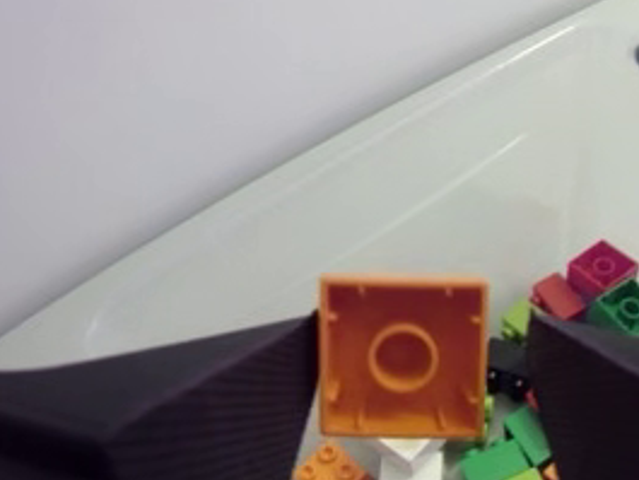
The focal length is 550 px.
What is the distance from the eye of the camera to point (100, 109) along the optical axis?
402 mm

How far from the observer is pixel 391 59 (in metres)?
0.50

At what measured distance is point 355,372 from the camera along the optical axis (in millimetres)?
102

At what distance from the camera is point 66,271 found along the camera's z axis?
1.556ft

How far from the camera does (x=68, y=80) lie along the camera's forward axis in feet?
1.24

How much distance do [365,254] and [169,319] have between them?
0.09 meters

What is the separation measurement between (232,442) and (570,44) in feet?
0.78

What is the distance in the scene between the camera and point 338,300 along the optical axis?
102mm

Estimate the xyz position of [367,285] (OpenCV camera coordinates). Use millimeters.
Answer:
(9, 8, 100)

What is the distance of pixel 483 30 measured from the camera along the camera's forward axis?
0.52 meters

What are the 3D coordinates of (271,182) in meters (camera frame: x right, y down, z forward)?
(-0.044, -0.051, 0.491)

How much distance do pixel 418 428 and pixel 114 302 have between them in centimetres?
13.6

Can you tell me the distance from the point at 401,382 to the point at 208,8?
37.0 centimetres

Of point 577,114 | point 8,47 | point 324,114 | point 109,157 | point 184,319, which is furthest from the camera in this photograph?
point 324,114

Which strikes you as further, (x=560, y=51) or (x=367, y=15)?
(x=367, y=15)

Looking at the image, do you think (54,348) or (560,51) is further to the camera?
(54,348)

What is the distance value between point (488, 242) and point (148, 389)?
0.24m

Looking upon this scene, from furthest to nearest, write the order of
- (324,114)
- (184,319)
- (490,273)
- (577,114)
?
(324,114)
(490,273)
(577,114)
(184,319)

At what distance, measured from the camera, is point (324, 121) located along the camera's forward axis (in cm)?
50.7

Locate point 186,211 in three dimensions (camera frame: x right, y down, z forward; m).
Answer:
(-0.124, -0.025, 0.497)

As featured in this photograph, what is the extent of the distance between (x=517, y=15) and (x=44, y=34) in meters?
0.47

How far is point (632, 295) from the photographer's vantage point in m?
0.27

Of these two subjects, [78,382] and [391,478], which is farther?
[391,478]
